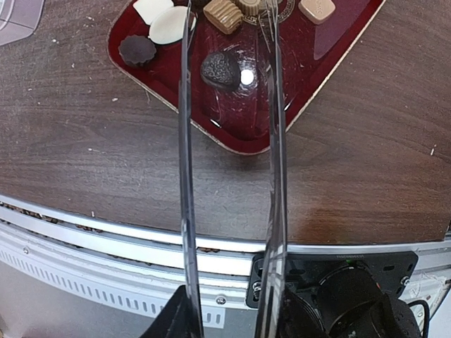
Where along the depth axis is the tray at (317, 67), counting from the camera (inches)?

Around 6.9 in.

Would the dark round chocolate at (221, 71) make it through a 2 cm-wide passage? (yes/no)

No.

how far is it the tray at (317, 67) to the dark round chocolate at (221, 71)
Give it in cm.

Around 7.9 cm.

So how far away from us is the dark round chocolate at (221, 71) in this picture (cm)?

Around 16.5 cm.

